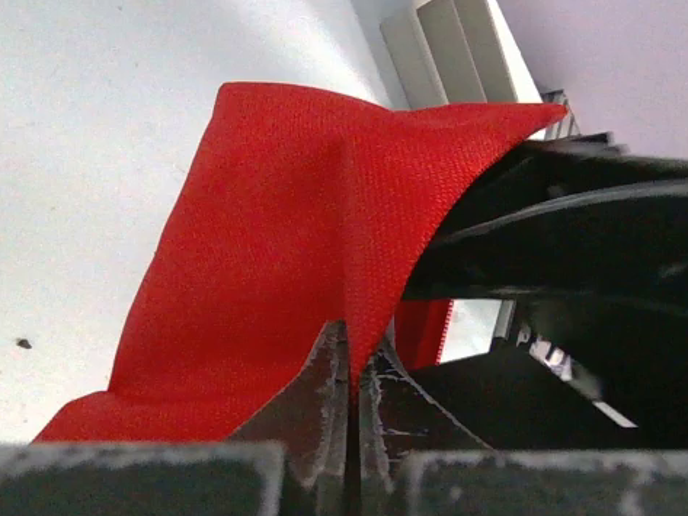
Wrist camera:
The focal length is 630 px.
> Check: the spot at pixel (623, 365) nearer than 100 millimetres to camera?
no
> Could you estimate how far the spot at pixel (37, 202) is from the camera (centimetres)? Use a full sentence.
The camera sees the spot at pixel (37, 202) at a depth of 27.3 centimetres.
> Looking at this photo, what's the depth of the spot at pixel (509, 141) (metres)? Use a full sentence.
The spot at pixel (509, 141) has a depth from the camera of 0.143 metres.
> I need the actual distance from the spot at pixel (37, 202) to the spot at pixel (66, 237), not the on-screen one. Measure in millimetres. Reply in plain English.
Straight-line distance, the spot at pixel (37, 202) to the spot at pixel (66, 237): 19 millimetres.
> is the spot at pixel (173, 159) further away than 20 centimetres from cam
yes
